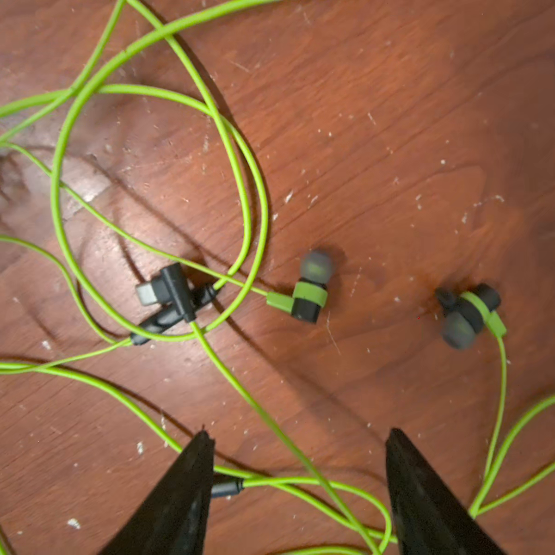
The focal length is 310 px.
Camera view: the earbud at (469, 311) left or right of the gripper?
Right
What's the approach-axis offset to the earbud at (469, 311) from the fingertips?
0.029 m
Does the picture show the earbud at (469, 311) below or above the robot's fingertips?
Above
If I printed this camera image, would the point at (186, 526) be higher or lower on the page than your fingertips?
Lower
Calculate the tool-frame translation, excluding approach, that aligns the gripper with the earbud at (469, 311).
Right by 0.057 m, up by 0.029 m
